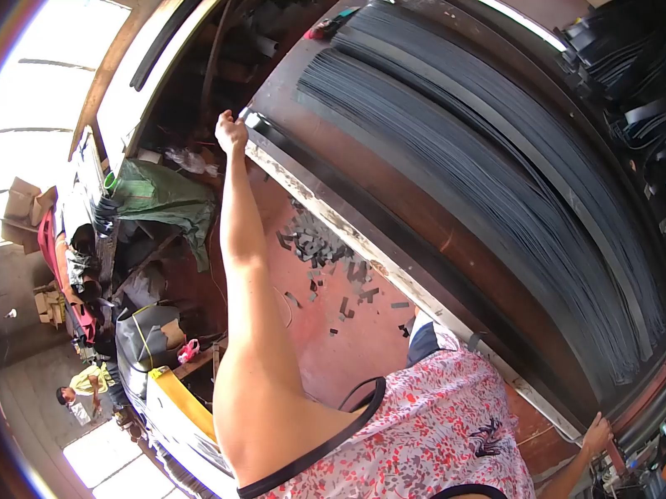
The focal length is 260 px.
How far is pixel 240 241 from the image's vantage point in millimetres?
357

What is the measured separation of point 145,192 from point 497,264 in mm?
1814

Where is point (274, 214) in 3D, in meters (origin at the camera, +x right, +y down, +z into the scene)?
(-0.376, -0.222, 1.598)

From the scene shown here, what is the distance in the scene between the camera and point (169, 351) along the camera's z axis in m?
1.278

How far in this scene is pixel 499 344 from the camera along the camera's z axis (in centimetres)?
47.1

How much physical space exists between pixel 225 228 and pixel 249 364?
0.235m

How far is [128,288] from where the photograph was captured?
177.6 centimetres

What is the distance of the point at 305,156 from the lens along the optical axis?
20.18 inches

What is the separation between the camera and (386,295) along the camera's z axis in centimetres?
139.4

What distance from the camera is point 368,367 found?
145.4 cm

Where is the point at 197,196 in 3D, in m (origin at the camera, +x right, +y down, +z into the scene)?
(-0.914, -0.351, 1.520)

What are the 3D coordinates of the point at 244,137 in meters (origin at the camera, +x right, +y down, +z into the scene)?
(-0.184, -0.226, 0.464)

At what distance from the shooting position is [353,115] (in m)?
0.507

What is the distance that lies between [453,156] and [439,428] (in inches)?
18.33

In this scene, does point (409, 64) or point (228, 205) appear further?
point (409, 64)

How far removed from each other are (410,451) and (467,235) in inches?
16.78

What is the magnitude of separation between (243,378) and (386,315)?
130.4 centimetres

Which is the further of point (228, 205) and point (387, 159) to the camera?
point (387, 159)

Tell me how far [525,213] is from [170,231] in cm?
214.4

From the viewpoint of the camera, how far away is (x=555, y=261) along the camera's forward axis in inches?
15.12
